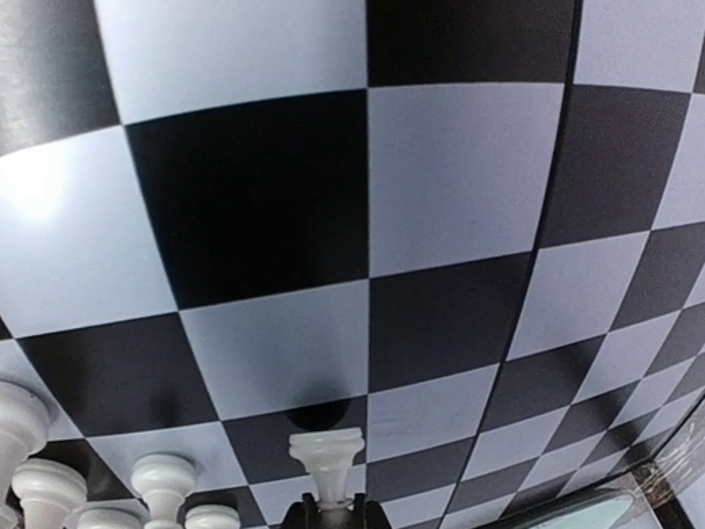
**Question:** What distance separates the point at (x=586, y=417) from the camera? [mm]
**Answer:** 137

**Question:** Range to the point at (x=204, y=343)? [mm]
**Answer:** 76

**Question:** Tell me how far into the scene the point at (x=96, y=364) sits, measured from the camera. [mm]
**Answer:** 73

